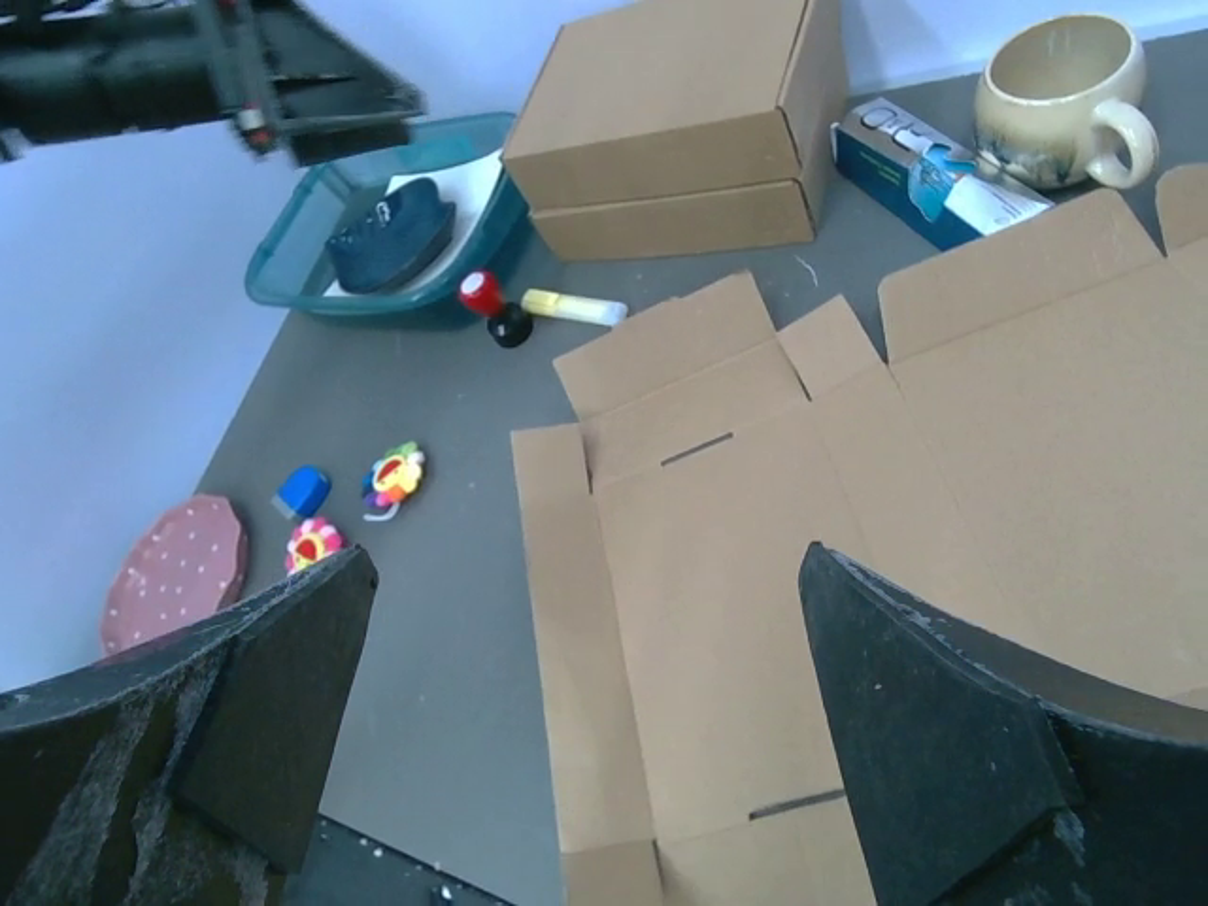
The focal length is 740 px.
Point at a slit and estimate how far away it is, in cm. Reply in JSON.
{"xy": [727, 435], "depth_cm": 56.1}
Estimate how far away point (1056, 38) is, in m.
0.498
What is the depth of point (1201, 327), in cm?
44.5
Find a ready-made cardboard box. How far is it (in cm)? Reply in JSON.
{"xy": [672, 131], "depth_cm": 56.4}
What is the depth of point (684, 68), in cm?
59.1
